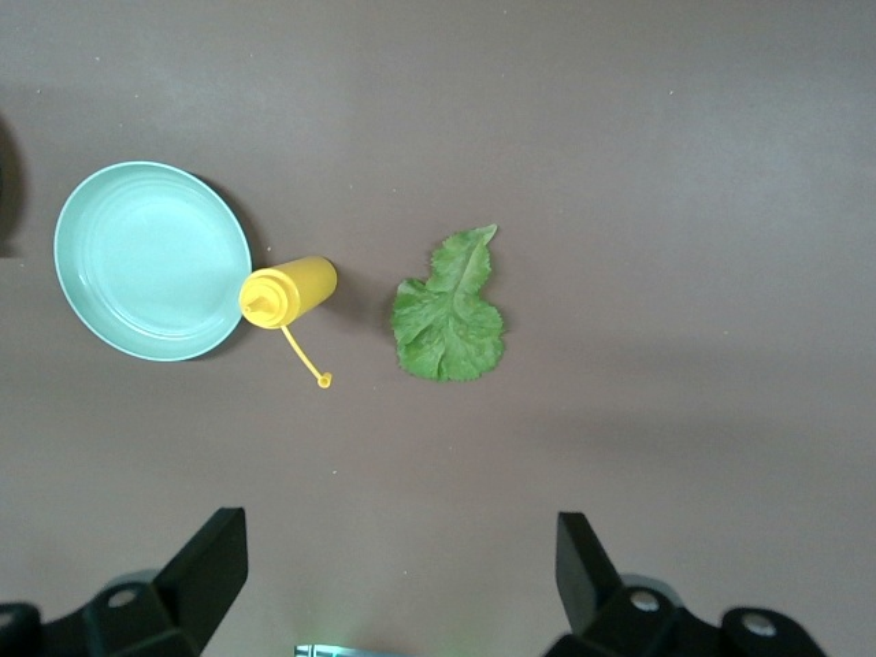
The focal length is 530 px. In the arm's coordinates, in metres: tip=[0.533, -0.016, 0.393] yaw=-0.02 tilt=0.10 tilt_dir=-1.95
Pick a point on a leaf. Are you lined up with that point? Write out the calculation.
Leaf: pixel (448, 329)
Spot straight below the gripper: (440, 310)
Gap right in the picture ~ 0.007 m
Gap up in the picture ~ -0.021 m
Picture right, in the arm's axes = (cos(yaw), sin(yaw)) = (cos(-0.02), sin(-0.02)) = (1.000, -0.020)
Picture up, in the arm's axes = (-sin(yaw), cos(yaw)) = (0.020, 1.000)
Move = gap right * picture right + gap up * picture up = 0.007 * (1.000, -0.020) + (-0.021) * (0.020, 1.000) = (0.007, -0.021) m
Target = tip + move = (0.533, -0.016) + (0.007, -0.021) = (0.540, -0.037) m
Distance to move = sqrt(0.007**2 + (-0.021)**2) = 0.022 m
Lined up (within 0.02 m)? 0.022 >= 0.02, so no
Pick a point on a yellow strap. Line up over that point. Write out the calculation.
Yellow strap: pixel (323, 379)
Spot straight below the gripper: (440, 310)
Gap right in the picture ~ -0.092 m
Gap up in the picture ~ -0.036 m
Picture right, in the arm's axes = (cos(yaw), sin(yaw)) = (cos(-0.02), sin(-0.02)) = (1.000, -0.020)
Picture up, in the arm's axes = (-sin(yaw), cos(yaw)) = (0.020, 1.000)
Move = gap right * picture right + gap up * picture up = -0.092 * (1.000, -0.020) + (-0.036) * (0.020, 1.000) = (-0.093, -0.034) m
Target = tip + move = (0.533, -0.016) + (-0.093, -0.034) = (0.440, -0.050) m
Distance to move = sqrt((-0.093)**2 + (-0.034)**2) = 0.099 m
Lined up before moving (within 0.02 m)? 0.099 >= 0.02, so no
